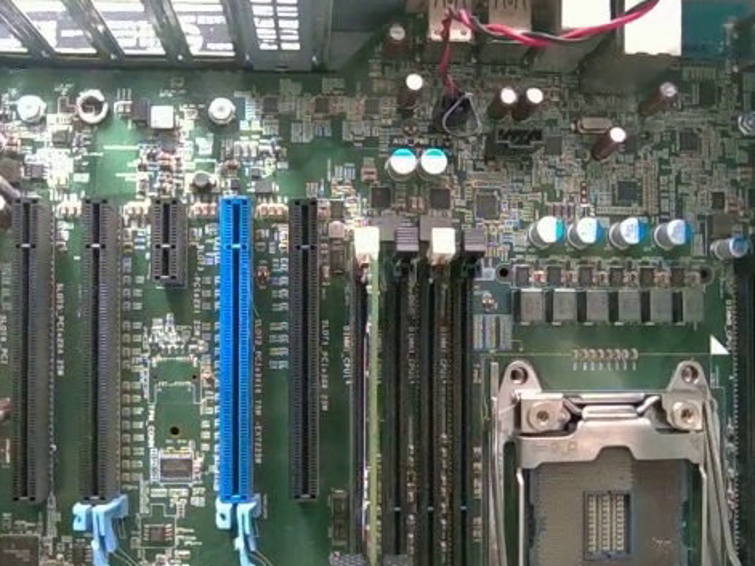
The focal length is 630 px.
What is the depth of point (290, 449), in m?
0.192
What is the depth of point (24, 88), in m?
0.194
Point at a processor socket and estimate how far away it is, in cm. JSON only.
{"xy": [608, 509], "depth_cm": 19.7}
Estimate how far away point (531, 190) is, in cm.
20.1
